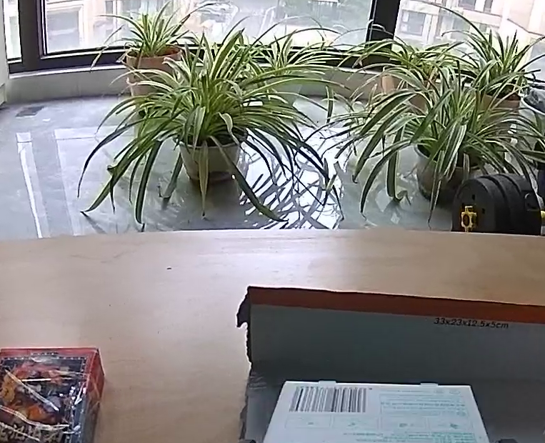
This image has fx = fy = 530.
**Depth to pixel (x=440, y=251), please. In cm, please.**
36.3

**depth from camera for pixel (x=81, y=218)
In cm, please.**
112.3

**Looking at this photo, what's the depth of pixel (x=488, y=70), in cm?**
115.4

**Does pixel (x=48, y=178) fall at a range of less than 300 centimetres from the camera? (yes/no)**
yes

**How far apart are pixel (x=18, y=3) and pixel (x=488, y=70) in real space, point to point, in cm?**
152.8

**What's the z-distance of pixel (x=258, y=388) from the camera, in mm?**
254

